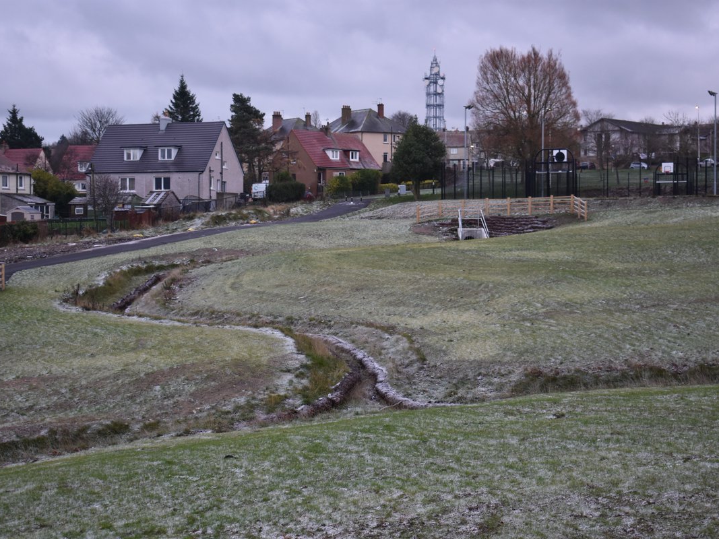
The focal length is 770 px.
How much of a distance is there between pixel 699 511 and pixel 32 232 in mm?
57751

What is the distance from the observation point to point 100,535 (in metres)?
9.19

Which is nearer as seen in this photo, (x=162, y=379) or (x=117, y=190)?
(x=162, y=379)

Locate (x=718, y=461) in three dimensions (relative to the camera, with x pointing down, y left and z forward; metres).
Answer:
(2.46, -4.59, 9.96)

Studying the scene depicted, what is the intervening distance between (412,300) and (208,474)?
63.6ft

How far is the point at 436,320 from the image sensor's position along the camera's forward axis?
26808 mm

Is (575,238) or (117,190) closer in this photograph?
(575,238)

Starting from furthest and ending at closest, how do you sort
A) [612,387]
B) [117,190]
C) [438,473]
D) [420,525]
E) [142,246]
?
1. [117,190]
2. [142,246]
3. [612,387]
4. [438,473]
5. [420,525]

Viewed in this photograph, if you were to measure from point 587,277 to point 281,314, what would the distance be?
12509 millimetres

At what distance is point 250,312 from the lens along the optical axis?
3109 cm

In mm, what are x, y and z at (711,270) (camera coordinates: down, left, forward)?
(42, -14297, 31678)

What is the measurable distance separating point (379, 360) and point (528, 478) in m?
13.3

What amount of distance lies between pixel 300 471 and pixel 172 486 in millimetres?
1845

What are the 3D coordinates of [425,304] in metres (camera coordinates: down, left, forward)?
(1.33, -2.52, 29.52)

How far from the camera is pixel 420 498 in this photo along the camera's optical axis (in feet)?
31.7

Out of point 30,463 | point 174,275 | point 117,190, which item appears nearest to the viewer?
point 30,463

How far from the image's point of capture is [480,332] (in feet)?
80.3

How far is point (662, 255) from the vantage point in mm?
35498

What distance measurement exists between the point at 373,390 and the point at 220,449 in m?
8.00

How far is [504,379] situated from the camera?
65.9 ft

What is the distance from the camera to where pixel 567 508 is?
888 cm

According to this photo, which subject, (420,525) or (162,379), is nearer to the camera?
(420,525)

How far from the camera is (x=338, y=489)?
10317 mm
